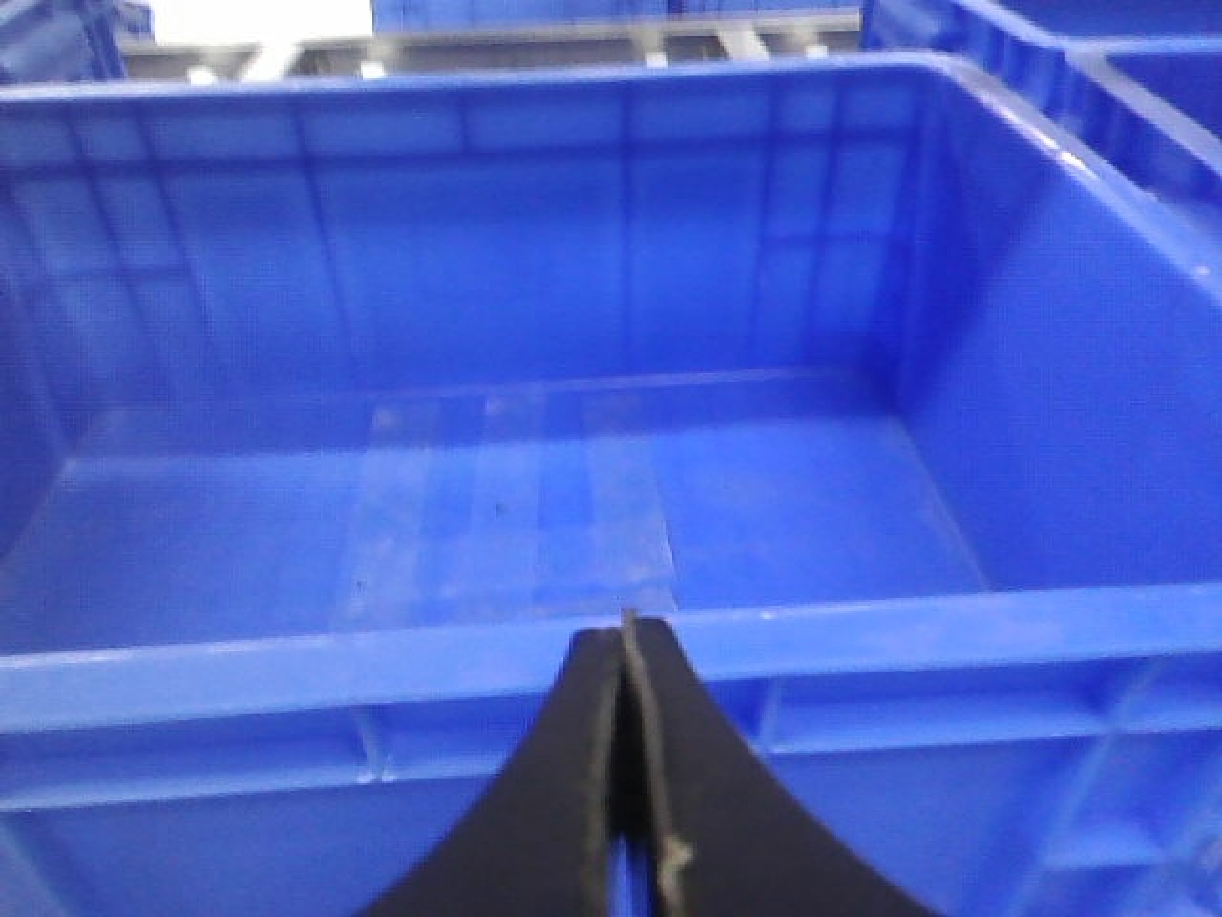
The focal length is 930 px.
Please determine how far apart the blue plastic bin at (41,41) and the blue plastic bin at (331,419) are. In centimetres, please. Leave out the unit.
28.3
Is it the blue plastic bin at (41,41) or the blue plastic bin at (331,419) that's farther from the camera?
blue plastic bin at (41,41)
